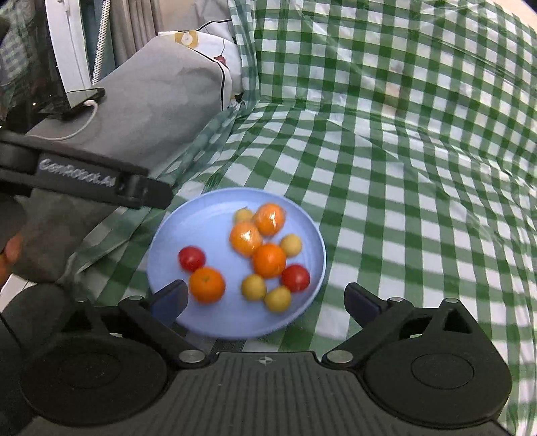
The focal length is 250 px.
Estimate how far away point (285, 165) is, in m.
0.400
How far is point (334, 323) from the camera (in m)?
0.235
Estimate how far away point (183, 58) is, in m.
0.391
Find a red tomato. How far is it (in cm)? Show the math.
Location: (295, 276)
Edge pixels: (284, 269), (307, 287)
Apparent size = √((307 − 284)² + (287 − 269)²) = 29 px
Actual size ≈ 3.0 cm
Distance = focal length × actual size / apparent size = 250 × 3.0 / 29 = 25.9 cm
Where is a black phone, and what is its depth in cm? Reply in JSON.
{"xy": [66, 108], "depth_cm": 23.6}
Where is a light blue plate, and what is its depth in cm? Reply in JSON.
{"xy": [202, 223], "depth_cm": 31.5}
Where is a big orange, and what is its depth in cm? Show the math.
Location: (269, 259)
Edge pixels: (264, 244), (273, 277)
Apparent size = √((273 − 264)² + (277 − 244)²) = 34 px
Actual size ≈ 3.5 cm
Distance = focal length × actual size / apparent size = 250 × 3.5 / 34 = 25.7 cm
